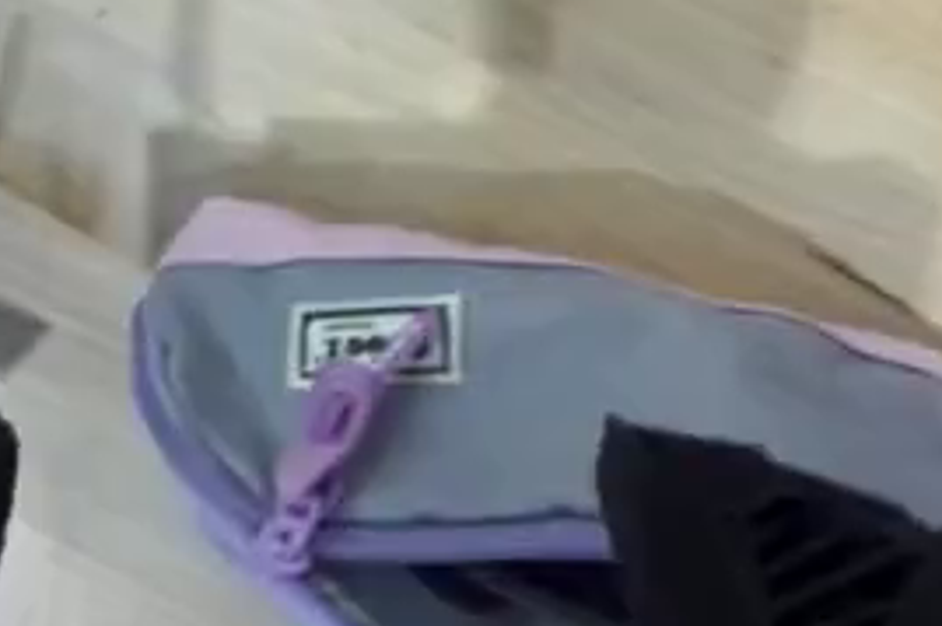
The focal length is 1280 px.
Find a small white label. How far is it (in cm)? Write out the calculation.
Pixel: (344, 330)
Endpoints: (291, 342), (459, 339)
Size in pixels = √((459 - 291)² + (342 - 339)²) = 168 px
True size ≈ 3.8 cm
Depth = focal length × true size / size in pixels = 1280 × 3.8 / 168 = 29.0 cm
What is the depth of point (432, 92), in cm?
31.7
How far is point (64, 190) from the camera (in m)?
0.342
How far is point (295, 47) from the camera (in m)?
0.318
